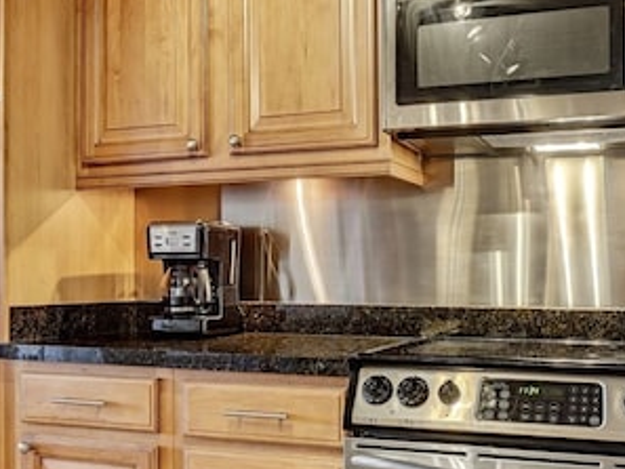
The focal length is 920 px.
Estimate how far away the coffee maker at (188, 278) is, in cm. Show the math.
Endpoints: (193, 221), (193, 335)
Real size ≈ 34.2 cm
Size in pixels = 335 - 221 = 114 px
Depth = focal length * real size / size in pixels = 920 * 34.2 / 114 = 276.0 cm
